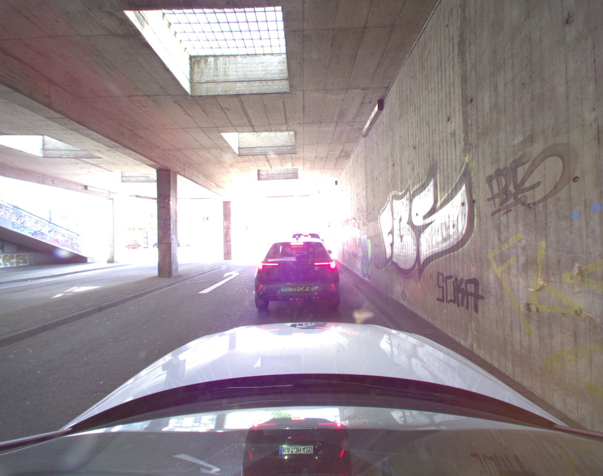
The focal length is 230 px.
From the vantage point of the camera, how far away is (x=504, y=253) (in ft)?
7.61

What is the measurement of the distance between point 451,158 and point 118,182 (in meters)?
16.1

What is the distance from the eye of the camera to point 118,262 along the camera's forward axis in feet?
52.1

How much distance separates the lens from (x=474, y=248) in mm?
2736

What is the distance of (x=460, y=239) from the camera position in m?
2.95

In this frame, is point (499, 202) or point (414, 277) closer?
point (499, 202)

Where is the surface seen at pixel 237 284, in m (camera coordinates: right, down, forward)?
(-2.28, 1.58, 7.57)

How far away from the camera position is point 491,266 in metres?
2.48

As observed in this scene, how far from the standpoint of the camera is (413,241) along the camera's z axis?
4.26m

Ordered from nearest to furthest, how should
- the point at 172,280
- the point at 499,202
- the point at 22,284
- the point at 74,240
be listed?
the point at 499,202 < the point at 172,280 < the point at 22,284 < the point at 74,240

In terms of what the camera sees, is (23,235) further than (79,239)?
No

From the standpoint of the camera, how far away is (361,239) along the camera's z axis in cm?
808

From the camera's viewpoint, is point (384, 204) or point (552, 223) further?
point (384, 204)

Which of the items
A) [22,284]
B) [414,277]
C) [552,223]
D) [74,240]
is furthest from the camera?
[74,240]

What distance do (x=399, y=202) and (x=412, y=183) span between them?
2.02 feet

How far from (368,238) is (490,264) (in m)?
4.71

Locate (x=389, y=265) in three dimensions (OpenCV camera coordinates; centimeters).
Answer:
(203, 69, 546)

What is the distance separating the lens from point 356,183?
874 centimetres

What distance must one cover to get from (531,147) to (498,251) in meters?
1.02

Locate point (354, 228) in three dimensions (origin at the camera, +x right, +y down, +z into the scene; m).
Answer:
(2.00, -0.35, 9.27)

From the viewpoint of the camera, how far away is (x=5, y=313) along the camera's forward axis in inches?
177

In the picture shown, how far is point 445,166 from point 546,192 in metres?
1.47

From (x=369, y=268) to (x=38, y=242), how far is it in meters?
18.6
